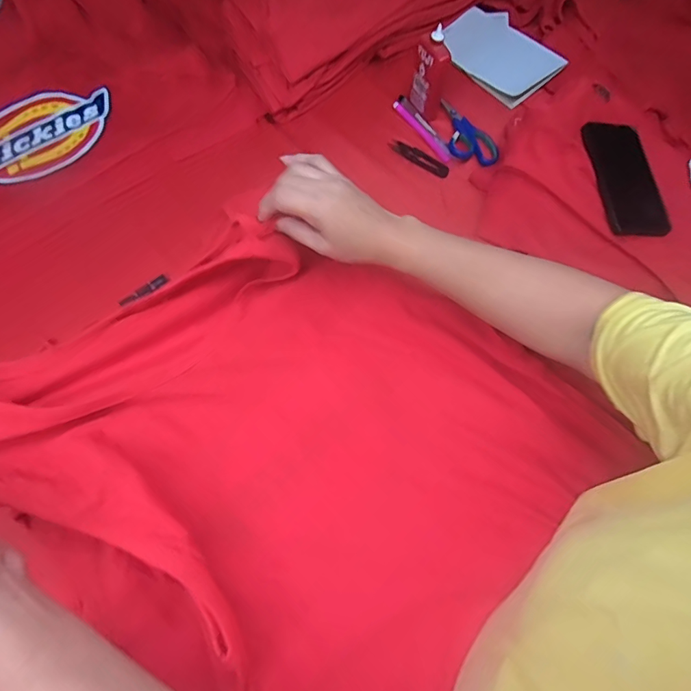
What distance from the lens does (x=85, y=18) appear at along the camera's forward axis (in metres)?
0.636

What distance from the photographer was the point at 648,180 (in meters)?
0.539

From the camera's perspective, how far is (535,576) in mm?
309

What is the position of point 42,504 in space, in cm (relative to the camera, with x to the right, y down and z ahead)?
(-24.1, 12.7, 34.2)

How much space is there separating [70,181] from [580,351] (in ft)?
2.136

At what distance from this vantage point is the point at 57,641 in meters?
0.275

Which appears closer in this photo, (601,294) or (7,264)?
(601,294)

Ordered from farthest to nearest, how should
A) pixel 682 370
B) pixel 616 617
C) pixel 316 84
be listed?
pixel 316 84 → pixel 682 370 → pixel 616 617

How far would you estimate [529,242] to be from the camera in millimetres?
543

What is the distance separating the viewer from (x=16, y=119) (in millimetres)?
591

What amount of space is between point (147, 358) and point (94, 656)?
23.2cm

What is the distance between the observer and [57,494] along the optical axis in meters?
0.348

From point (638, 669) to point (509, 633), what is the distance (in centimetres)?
9.5

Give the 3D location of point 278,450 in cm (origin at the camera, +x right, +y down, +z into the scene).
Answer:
(-6.7, 10.6, 42.7)

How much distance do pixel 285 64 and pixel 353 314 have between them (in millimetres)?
374

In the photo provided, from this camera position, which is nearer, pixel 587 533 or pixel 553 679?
pixel 553 679

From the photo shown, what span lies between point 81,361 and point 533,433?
0.430 metres

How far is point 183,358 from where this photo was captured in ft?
1.392

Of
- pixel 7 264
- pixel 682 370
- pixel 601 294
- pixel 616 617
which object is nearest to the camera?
pixel 616 617

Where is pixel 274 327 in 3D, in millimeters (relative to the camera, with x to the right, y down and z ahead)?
(-75, -20, 451)

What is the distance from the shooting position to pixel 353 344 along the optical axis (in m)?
0.454

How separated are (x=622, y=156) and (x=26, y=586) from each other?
2.462 feet

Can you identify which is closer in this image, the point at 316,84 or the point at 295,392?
the point at 295,392
